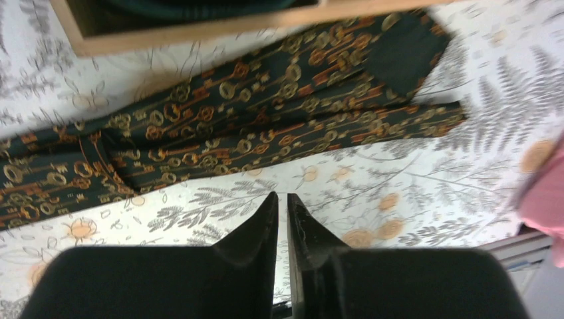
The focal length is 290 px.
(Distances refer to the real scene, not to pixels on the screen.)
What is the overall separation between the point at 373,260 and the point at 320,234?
2.24 inches

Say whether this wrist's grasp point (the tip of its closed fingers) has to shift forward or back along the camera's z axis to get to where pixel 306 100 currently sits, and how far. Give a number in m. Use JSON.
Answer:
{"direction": "forward", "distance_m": 0.050}

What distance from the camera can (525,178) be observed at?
317 millimetres

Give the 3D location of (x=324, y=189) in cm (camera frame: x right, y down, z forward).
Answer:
(3.5, 2.4, 25.3)

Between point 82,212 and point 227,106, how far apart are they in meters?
0.132

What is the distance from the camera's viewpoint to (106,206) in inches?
8.20

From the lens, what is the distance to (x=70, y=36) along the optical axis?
11.5cm

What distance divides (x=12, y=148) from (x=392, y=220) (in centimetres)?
30.8

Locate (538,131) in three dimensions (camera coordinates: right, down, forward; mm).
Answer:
(255, -31, 286)

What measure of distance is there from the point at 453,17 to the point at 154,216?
26.6 centimetres

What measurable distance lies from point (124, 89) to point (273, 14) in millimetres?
105

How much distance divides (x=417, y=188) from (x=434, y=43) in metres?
0.137

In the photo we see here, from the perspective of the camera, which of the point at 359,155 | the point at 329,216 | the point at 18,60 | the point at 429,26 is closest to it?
the point at 18,60

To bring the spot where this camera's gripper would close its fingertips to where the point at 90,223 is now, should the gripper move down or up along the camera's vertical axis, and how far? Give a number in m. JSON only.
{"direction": "down", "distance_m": 0.027}

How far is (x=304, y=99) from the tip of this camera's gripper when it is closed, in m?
0.081

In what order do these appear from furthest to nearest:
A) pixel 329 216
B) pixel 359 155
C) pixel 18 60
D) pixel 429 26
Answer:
pixel 329 216 > pixel 359 155 > pixel 429 26 > pixel 18 60

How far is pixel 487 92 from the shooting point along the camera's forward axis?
0.245 m

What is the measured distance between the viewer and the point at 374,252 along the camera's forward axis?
33 mm

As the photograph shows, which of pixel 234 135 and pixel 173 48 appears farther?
pixel 234 135

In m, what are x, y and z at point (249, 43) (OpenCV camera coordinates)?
(-0.022, -0.075, 0.179)

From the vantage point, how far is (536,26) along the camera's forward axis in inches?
8.86

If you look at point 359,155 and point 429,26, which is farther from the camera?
point 359,155

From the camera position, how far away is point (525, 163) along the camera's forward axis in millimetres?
305

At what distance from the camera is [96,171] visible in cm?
17.5

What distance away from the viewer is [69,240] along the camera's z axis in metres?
0.214

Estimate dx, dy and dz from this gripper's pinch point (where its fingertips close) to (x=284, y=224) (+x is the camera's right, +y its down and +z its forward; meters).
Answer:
(0.000, 0.037, 0.111)

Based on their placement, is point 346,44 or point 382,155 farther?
point 382,155
